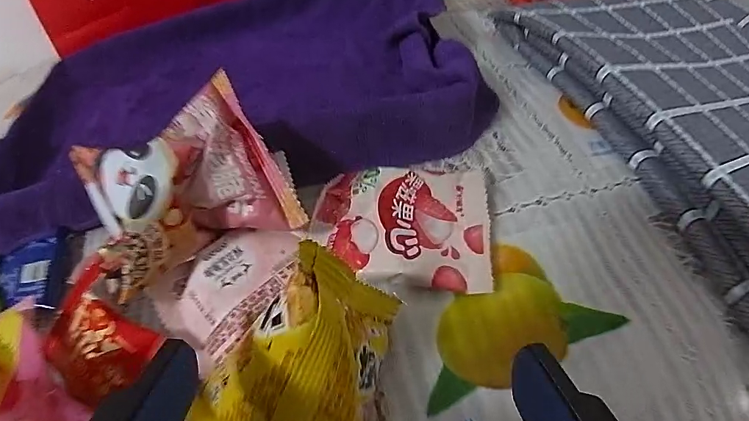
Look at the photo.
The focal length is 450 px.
In which direction, leftward or rightward from the camera, would a sideways sweep of the red packet seen at (100, 340) bring it into contact with the lychee packet seen at (419, 233)? Answer: rightward
If the photo is cropped starting at the lower edge, would the red packet seen at (100, 340) be removed before the lychee packet seen at (419, 233)? Answer: yes
To shift a digital zoom from framing the panda packet seen at (145, 188) to framing the lychee packet seen at (419, 233), which horizontal direction must the view pan in the image, right or left? Answer: right
